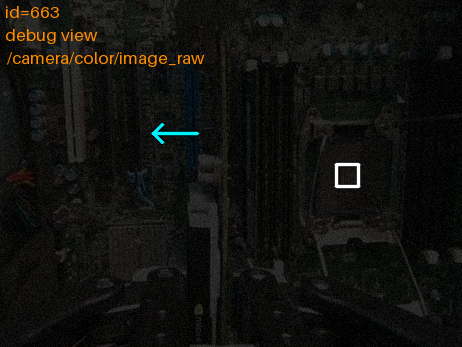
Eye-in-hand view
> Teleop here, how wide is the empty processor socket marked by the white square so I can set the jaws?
55 mm
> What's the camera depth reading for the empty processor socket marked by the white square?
264 mm
